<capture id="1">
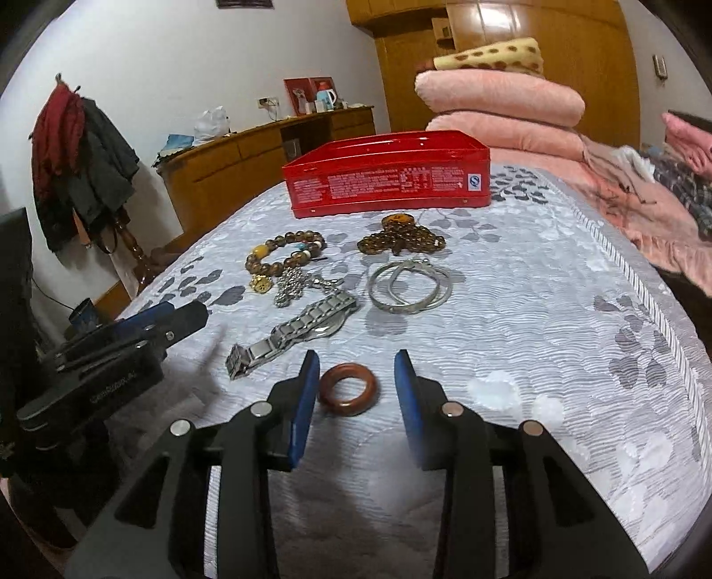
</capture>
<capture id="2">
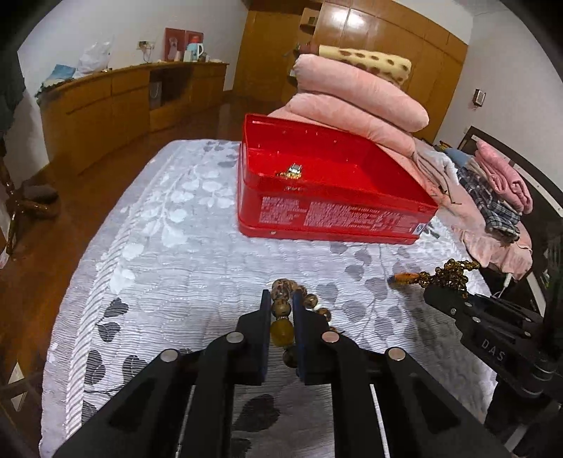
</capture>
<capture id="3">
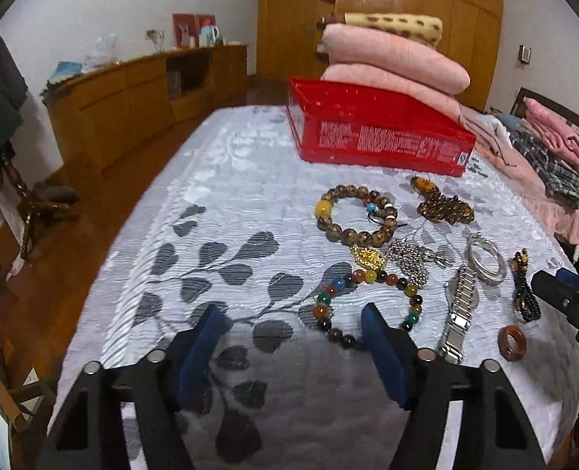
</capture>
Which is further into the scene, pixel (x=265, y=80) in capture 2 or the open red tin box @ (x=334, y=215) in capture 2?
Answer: pixel (x=265, y=80) in capture 2
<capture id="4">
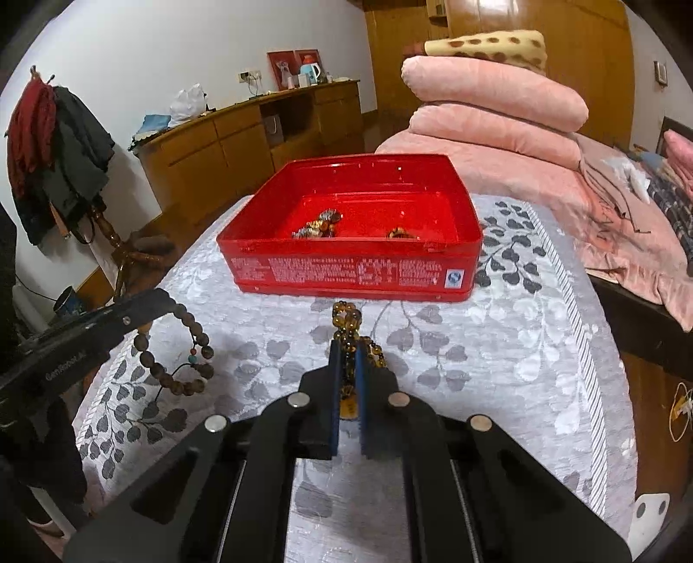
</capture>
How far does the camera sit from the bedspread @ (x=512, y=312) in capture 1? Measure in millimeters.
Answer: 151 mm
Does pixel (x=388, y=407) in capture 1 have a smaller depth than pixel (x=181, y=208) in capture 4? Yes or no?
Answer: yes
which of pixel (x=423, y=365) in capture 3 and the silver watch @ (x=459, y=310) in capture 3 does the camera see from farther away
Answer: the silver watch @ (x=459, y=310) in capture 3
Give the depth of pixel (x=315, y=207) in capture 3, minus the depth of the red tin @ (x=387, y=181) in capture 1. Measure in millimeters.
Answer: -86 mm
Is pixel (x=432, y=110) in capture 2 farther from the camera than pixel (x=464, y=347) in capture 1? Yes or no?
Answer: yes
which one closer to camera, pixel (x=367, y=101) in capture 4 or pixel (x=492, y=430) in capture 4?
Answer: pixel (x=492, y=430) in capture 4
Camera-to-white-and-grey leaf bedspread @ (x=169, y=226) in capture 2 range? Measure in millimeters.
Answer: 197 mm
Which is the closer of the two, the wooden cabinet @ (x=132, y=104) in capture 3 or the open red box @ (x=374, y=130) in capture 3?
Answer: the open red box
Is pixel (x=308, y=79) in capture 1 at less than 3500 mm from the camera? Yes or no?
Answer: yes
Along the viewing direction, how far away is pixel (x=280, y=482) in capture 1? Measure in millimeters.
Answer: 93 mm
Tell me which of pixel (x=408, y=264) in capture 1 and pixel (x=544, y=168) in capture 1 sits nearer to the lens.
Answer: pixel (x=408, y=264) in capture 1
